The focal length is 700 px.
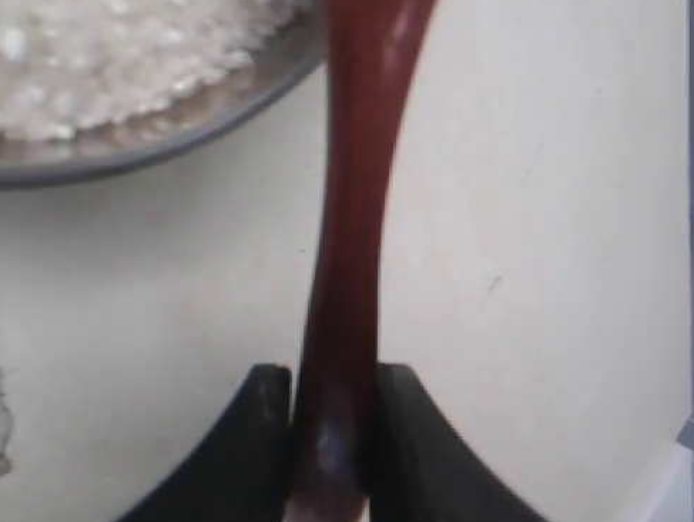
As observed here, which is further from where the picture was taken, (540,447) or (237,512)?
(540,447)

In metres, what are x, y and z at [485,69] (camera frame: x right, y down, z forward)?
(0.050, -0.070, 0.253)

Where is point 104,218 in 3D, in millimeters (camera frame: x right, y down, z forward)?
(-58, -10, 168)

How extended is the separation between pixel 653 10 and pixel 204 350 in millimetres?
262

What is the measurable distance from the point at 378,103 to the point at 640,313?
432 mm

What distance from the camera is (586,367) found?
443 mm

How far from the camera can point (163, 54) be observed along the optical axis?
0.099m

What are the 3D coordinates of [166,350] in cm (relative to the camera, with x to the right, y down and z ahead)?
(-5.1, 2.5, 19.8)

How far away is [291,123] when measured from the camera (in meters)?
0.198

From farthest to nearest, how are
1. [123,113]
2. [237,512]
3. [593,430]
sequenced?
[593,430] > [123,113] > [237,512]

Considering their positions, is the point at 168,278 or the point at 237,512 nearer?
the point at 237,512

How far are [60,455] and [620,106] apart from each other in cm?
28.7

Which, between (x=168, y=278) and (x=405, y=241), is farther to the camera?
(x=405, y=241)

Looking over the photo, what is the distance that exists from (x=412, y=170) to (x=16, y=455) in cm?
14.8

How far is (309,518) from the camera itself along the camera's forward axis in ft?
0.360

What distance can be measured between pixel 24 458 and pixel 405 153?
14.5 centimetres

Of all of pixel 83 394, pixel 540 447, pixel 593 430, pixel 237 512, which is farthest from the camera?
pixel 593 430

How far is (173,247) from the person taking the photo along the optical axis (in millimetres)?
186

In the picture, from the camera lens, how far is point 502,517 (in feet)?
0.247

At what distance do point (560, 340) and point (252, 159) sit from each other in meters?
0.260

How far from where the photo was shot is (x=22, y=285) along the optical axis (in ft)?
0.526

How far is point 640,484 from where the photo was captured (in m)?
0.660

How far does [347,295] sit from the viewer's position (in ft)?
0.340
